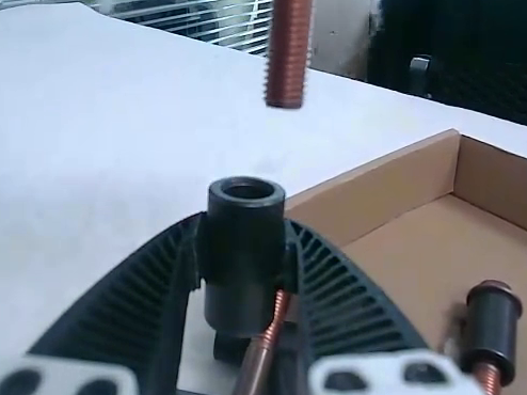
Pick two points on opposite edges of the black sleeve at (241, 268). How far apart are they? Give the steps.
Physical size: about 4.3 cm
Opposite edges: (241, 176), (241, 337)
Size in pixels = 337 - 176 = 161 px
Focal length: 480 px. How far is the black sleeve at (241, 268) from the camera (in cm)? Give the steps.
Depth = focal length * physical size / size in pixels = 480 * 4.3 / 161 = 12.8 cm
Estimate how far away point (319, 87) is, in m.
0.456
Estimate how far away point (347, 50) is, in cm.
126.6
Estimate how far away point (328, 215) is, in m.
0.220
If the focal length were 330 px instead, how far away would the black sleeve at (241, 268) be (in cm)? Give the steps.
Depth = focal length * physical size / size in pixels = 330 * 4.3 / 161 = 8.8 cm
